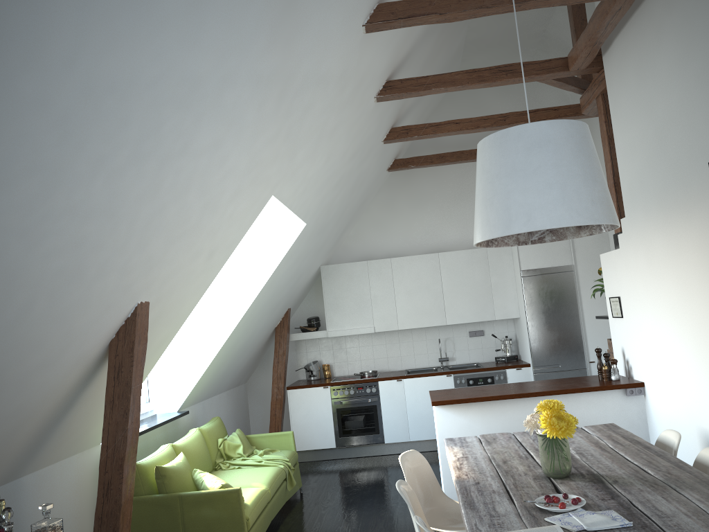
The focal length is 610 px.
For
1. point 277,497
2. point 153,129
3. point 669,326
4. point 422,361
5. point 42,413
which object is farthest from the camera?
point 422,361

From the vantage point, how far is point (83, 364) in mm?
3294

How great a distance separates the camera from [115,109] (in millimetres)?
2213

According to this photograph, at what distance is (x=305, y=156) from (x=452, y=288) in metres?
3.65

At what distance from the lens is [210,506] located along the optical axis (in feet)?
13.5

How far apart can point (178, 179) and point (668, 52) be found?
3.07 meters

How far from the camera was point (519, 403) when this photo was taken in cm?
497

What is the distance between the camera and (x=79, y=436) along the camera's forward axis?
390 centimetres

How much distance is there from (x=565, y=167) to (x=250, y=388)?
6.31 m

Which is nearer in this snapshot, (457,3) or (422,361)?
(457,3)

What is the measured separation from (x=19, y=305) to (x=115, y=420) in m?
1.18

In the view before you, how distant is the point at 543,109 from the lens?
21.0 ft

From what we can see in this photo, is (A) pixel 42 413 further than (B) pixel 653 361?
No

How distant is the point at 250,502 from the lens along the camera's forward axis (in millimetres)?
4357

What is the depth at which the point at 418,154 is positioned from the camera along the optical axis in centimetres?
827

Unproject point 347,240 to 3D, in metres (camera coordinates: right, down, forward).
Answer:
(-0.10, -0.35, 8.27)

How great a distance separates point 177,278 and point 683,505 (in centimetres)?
285

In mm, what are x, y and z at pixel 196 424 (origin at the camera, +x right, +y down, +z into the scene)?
(-1609, 1623, 6273)

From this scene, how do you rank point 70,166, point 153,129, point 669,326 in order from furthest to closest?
1. point 669,326
2. point 153,129
3. point 70,166

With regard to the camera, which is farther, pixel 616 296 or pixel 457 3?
pixel 616 296

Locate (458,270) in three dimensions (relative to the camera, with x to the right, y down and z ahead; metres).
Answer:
(1.29, 0.06, 7.65)

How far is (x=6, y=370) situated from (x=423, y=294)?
555cm

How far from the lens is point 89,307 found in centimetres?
297
